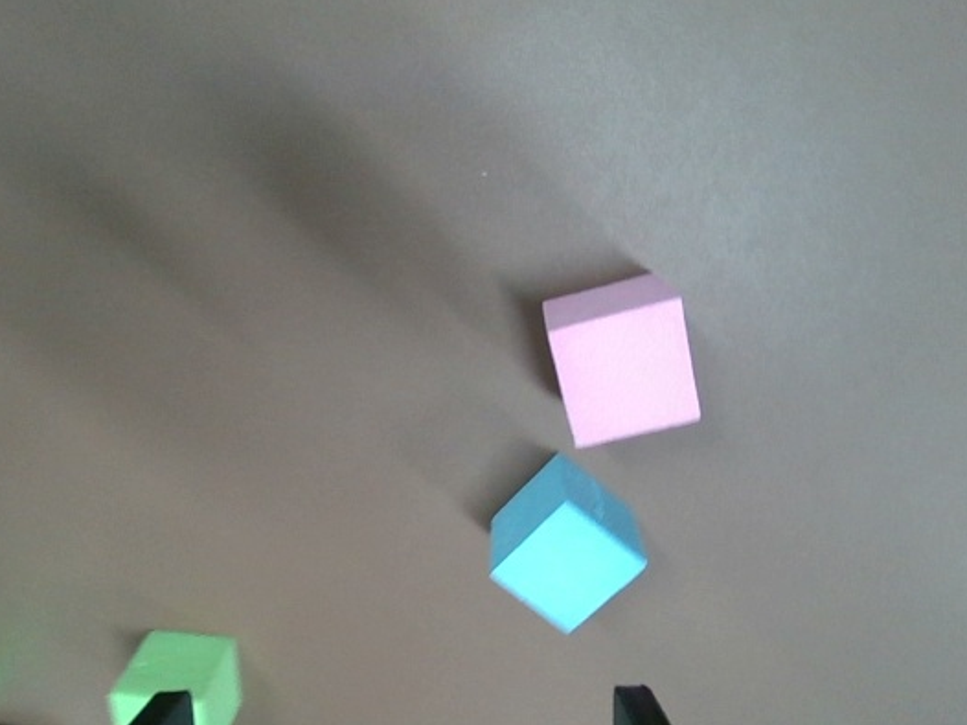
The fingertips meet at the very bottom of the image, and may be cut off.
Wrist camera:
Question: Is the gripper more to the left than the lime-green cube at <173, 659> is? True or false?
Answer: False.

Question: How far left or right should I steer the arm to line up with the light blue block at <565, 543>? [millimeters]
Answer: My estimate is 71 mm right.

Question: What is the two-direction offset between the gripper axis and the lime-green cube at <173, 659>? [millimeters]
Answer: Shift 174 mm left and 125 mm down.

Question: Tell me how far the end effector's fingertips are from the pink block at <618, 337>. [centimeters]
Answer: Approximately 20.5 cm.

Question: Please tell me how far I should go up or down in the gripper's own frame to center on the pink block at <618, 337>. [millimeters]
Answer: You'd move 86 mm up.

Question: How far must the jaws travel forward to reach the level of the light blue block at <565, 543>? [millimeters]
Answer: Around 205 mm to go.

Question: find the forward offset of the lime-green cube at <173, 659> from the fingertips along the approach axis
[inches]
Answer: Estimated 11.8 in.

